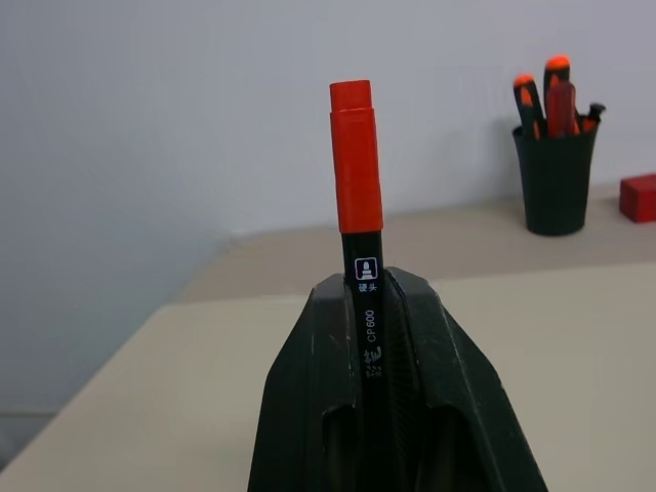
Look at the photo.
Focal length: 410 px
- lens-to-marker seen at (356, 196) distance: 3.7 inches.
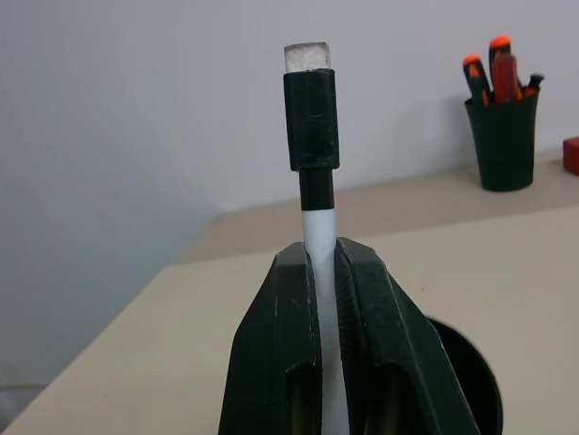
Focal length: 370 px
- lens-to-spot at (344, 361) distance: 2.9 inches.
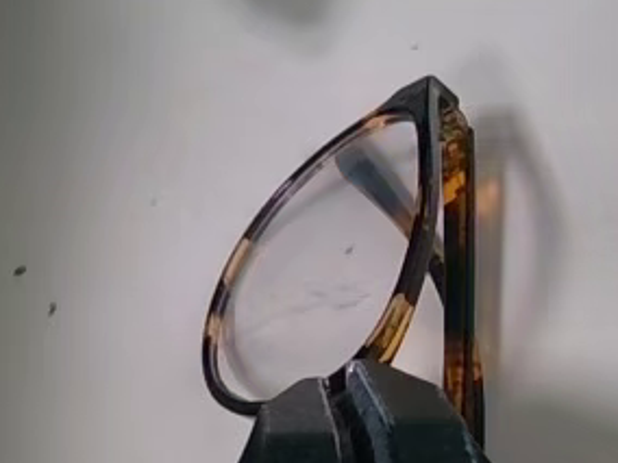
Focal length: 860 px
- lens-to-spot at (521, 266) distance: 5.4 inches.
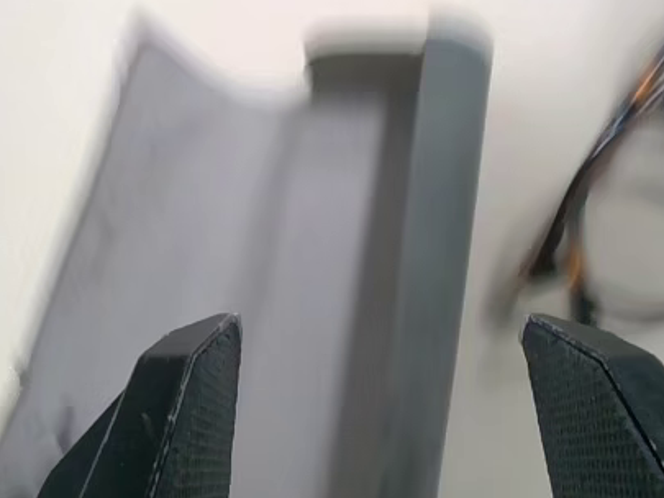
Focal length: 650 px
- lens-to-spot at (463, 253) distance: 6.2 inches.
